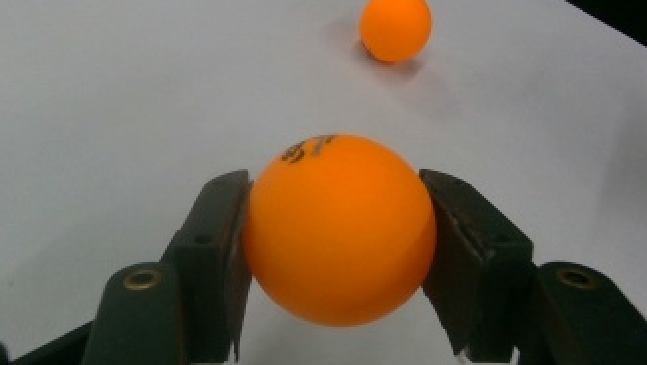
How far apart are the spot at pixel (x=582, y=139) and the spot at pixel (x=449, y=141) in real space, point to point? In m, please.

Close to 0.09 m.

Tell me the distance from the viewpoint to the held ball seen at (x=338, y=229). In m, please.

Roughly 0.07 m from the viewpoint.

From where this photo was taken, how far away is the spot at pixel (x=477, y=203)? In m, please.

Around 0.08 m.

